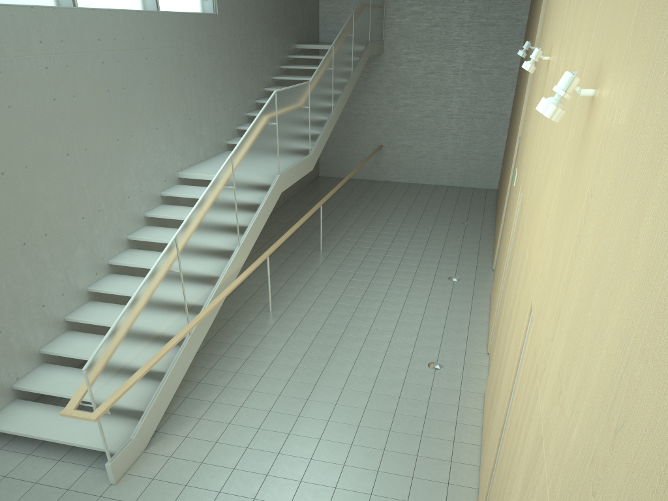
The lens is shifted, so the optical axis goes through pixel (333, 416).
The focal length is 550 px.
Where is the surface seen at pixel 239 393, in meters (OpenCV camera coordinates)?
(-1.05, -0.25, 6.16)

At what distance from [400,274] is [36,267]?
215 inches

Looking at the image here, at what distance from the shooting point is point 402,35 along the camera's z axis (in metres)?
12.7

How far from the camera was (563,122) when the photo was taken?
316cm

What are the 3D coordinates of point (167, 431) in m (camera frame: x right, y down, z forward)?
(-1.67, 0.15, 5.57)

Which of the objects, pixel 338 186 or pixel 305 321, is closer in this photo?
pixel 305 321

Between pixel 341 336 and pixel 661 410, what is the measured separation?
6381 millimetres

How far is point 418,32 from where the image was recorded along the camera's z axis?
41.5 ft

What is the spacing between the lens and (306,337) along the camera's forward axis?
23.9ft

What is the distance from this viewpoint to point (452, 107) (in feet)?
43.6

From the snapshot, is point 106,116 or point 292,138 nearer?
point 106,116

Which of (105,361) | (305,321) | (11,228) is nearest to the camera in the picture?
(105,361)

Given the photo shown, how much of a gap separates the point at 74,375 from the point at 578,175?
5125mm

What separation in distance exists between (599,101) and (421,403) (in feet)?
13.3

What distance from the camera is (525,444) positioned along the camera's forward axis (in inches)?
104

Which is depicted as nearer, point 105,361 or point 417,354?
point 105,361

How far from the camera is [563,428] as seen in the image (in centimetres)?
185

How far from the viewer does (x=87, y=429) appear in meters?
5.30

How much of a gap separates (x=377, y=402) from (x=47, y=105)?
446cm

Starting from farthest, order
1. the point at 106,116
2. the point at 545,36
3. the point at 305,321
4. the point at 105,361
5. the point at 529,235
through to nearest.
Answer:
the point at 305,321 > the point at 106,116 > the point at 545,36 > the point at 105,361 > the point at 529,235

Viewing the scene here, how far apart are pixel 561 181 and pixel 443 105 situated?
12309 millimetres

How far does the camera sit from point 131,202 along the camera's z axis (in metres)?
7.08

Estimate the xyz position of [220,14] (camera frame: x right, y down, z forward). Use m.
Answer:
(-1.74, -6.18, 8.52)
